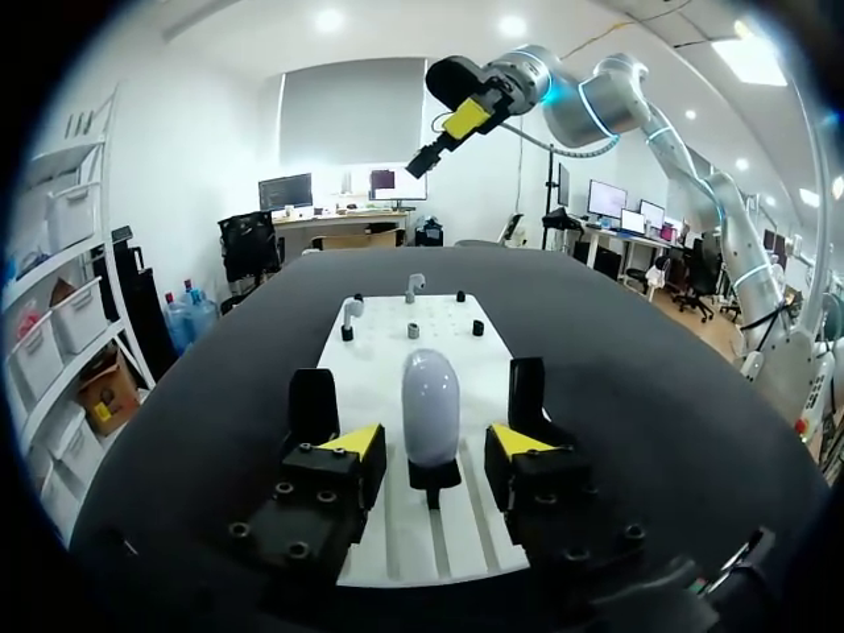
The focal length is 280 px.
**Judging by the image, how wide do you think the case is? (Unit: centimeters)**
2.2cm.

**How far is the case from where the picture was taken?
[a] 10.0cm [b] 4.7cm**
a

